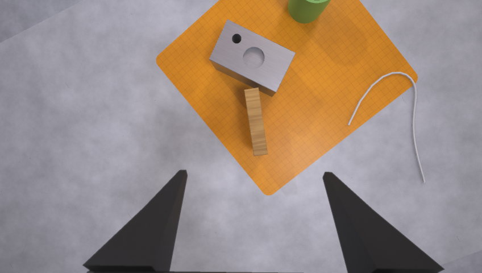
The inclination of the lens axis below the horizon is 85 degrees.
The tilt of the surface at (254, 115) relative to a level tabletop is 0 degrees.
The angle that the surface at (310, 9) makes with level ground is 89 degrees.
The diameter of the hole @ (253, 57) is 3 centimetres.
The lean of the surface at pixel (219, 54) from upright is 90 degrees.
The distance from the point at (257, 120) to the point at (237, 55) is 10 centimetres.
